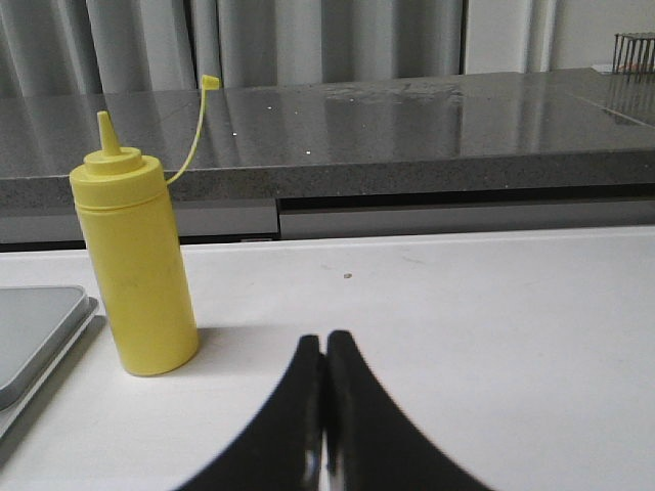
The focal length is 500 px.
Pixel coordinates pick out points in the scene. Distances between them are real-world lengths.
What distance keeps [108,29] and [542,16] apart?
930mm

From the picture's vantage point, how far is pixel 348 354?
0.100m

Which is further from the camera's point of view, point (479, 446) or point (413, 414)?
point (413, 414)

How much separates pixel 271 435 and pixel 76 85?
51.17 inches

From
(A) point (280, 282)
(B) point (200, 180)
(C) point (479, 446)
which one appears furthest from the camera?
(B) point (200, 180)

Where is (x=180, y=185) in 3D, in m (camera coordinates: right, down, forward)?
(-0.165, -0.055, 0.580)

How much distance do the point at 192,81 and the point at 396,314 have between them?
0.894m

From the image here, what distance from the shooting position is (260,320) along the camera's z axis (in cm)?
46.2

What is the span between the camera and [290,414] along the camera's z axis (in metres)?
0.079

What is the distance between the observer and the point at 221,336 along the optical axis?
44.3cm

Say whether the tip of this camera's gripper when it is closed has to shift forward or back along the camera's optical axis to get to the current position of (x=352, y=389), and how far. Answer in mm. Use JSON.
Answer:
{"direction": "back", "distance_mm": 30}

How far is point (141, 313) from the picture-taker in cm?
37.2

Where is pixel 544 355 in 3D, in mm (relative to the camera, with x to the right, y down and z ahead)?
(171, 94, 394)

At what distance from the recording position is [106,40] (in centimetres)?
111.8

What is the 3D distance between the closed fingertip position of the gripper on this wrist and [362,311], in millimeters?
352

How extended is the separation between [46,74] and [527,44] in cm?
108.1

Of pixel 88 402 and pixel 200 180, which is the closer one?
pixel 88 402

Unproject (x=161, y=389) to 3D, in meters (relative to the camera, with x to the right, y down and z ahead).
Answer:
(-0.124, 0.118, 0.385)

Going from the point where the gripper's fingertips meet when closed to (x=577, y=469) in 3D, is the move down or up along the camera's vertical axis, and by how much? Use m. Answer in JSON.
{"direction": "down", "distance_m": 0.107}

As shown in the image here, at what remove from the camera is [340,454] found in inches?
3.09

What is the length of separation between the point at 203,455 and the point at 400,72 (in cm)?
98.3

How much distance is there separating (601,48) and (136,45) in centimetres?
102.1

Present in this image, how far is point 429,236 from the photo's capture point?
0.596 metres

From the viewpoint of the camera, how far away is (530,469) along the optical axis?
0.303 m

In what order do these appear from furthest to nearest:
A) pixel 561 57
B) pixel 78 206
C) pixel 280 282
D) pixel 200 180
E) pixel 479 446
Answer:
pixel 561 57 > pixel 200 180 > pixel 280 282 > pixel 78 206 > pixel 479 446

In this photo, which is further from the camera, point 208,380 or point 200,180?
point 200,180

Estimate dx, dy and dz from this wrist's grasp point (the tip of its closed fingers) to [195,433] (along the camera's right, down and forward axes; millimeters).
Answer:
(-90, 104, 228)
